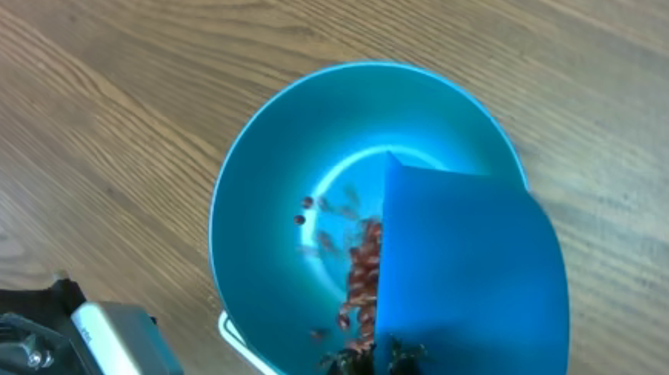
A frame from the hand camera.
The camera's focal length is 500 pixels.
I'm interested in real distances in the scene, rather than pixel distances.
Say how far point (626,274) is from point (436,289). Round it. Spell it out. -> Twenty-five centimetres.
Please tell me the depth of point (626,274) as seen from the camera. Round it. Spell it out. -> Twenty-nine centimetres.
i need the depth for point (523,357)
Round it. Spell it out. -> Ten centimetres.
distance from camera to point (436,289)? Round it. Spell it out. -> Ten centimetres.
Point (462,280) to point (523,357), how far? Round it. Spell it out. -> Two centimetres.
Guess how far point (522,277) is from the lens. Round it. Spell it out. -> Ten centimetres.
